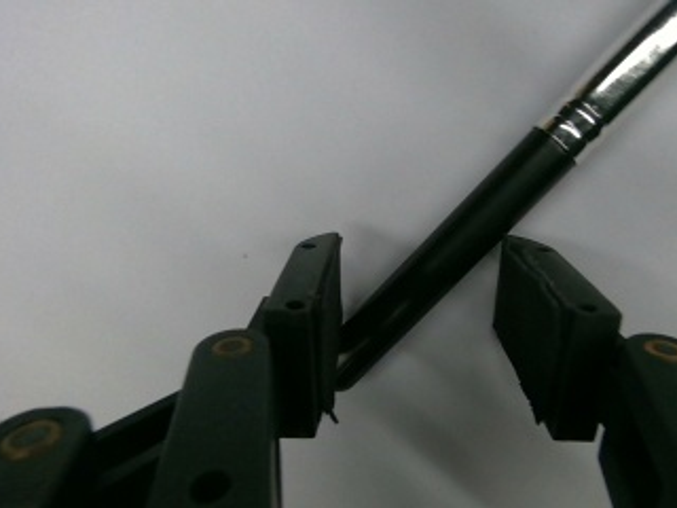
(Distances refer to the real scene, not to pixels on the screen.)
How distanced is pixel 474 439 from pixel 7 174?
0.141 m

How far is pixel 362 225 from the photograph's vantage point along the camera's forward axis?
11.2 centimetres

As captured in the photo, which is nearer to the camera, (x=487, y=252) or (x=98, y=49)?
(x=487, y=252)

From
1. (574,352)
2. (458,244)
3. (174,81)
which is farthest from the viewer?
(174,81)

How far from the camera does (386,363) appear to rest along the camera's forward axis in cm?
11.4

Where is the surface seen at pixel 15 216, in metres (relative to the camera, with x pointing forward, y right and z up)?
(0.132, -0.087, 0.010)

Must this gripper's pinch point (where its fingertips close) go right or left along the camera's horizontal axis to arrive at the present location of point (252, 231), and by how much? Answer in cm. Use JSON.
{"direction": "left", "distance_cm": 4.0}

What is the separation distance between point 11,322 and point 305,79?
0.346 ft

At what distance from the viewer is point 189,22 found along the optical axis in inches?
4.57

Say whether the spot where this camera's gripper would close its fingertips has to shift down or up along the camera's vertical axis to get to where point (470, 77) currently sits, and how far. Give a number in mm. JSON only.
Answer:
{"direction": "up", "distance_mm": 47}

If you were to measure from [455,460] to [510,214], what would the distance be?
0.207 feet

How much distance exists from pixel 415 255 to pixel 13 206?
109 millimetres

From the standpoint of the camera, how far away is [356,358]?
104mm

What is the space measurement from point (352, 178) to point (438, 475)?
0.078 m

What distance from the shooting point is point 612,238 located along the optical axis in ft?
0.329

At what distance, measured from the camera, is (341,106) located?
0.110 meters

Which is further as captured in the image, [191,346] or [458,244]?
[191,346]

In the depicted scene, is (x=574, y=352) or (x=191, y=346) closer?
(x=574, y=352)

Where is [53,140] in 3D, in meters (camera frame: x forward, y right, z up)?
(0.127, -0.074, 0.030)

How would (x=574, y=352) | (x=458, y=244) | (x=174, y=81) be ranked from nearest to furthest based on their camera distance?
(x=574, y=352), (x=458, y=244), (x=174, y=81)

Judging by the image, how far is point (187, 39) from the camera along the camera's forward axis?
117mm

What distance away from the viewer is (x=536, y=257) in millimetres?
82

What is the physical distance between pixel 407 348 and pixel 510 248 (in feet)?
0.127

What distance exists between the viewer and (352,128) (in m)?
0.110

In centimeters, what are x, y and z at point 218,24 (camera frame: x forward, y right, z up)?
(11.5, -2.9, 5.6)

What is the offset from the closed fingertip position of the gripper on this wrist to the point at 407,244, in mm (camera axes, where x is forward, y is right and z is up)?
(-1, -2, 9)

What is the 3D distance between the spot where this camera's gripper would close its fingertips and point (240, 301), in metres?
0.045
